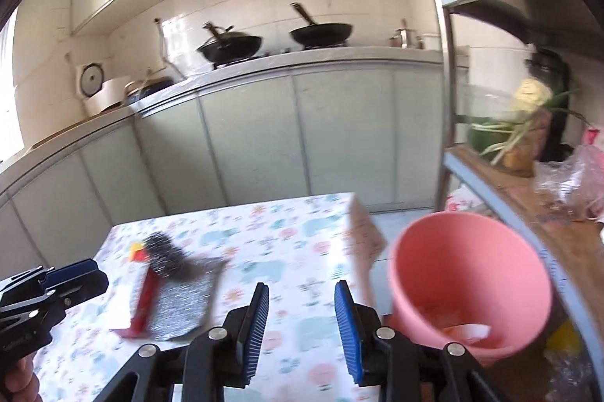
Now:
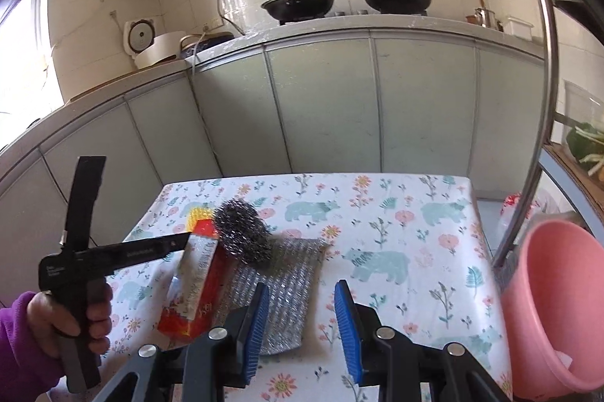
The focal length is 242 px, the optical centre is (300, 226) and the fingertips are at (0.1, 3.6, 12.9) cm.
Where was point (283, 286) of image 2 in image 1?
[191, 292]
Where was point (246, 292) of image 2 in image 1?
[169, 297]
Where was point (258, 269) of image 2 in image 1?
[176, 282]
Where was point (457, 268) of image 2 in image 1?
[325, 266]
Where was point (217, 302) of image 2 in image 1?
[151, 306]
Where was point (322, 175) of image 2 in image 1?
[230, 208]
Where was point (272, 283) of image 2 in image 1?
[184, 290]
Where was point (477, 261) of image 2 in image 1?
[344, 258]
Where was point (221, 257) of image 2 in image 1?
[153, 276]
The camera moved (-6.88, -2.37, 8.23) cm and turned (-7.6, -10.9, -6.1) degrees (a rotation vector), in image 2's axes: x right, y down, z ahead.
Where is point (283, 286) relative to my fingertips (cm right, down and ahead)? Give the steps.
Match in image 1: (191, 292)
Lens distortion: too large to triangulate
Depth ≈ 21.2 cm
Right of the camera ≈ -1.6 cm
Down from the camera ≈ 5.4 cm
Offset = (right, down, depth) − fingertips = (-1.6, 5.4, 21.2) − (0.1, 3.6, 12.9) = (-1.7, 1.8, 8.3) cm
Is that point where the fingertips would close? no
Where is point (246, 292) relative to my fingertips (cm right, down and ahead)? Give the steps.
Match in image 1: (169, 297)
Lens distortion: too large to triangulate
Depth ≈ 21.2 cm
Right of the camera ≈ -4.9 cm
Down from the camera ≈ 6.0 cm
Offset = (right, down, depth) − fingertips = (-4.9, 6.0, 21.2) − (0.1, 3.6, 12.9) = (-5.0, 2.4, 8.3) cm
Is that point where the fingertips would close? no
